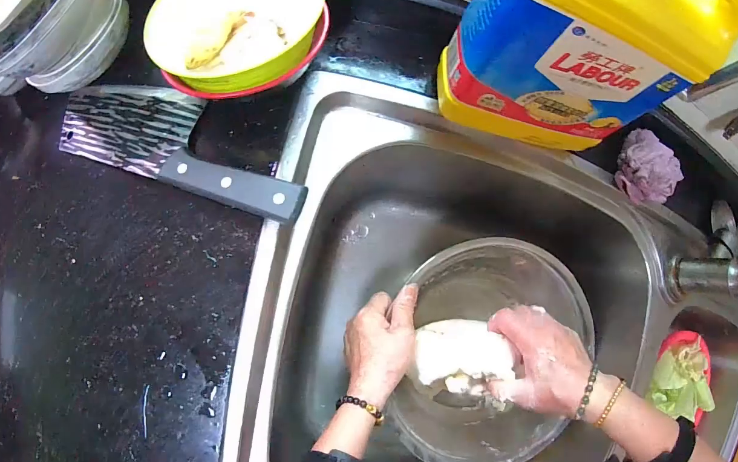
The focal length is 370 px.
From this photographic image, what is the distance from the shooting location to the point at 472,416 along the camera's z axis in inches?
17.96

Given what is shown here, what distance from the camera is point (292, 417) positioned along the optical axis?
418 mm

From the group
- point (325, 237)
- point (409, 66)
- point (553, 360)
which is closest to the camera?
point (553, 360)

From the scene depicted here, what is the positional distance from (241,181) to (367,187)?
0.240m

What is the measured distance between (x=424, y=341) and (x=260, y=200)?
0.698 feet

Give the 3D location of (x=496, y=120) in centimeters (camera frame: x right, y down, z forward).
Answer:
(9.9, -9.1, 27.3)

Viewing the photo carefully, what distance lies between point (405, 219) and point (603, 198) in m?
0.252

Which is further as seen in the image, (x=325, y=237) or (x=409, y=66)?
(x=325, y=237)

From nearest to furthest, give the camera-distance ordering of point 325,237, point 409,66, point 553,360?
point 553,360, point 409,66, point 325,237

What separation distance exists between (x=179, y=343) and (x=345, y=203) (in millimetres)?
271

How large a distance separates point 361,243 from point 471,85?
0.908 ft

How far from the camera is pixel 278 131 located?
281 millimetres

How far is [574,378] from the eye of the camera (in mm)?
252

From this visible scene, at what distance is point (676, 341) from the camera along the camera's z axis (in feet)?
1.364

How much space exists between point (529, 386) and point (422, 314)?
250 millimetres

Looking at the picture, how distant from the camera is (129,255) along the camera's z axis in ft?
0.847

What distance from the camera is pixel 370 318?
35.3 cm

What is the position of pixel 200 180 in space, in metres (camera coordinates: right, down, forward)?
(-0.122, -0.041, 0.251)

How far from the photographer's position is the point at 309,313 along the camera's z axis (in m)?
0.453

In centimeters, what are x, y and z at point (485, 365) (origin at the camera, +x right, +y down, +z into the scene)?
(10.7, 11.9, 31.0)

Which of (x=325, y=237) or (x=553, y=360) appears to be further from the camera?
(x=325, y=237)

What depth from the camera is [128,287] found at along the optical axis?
25.5cm
